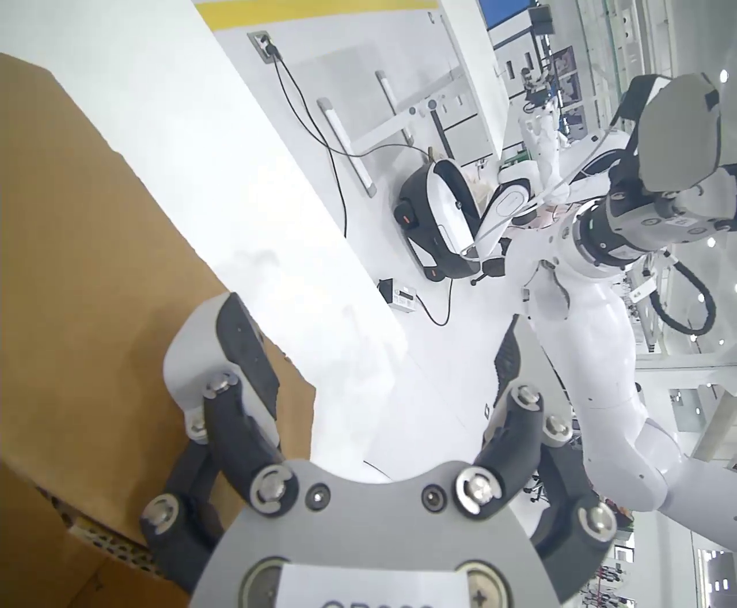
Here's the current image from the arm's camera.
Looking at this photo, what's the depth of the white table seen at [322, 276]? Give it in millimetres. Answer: 351
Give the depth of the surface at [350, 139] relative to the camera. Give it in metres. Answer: 1.378
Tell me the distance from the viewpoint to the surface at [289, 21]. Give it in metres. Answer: 1.132
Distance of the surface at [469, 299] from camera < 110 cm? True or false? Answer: False.
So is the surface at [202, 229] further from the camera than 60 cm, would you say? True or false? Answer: False.
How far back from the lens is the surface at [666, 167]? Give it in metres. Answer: 0.130
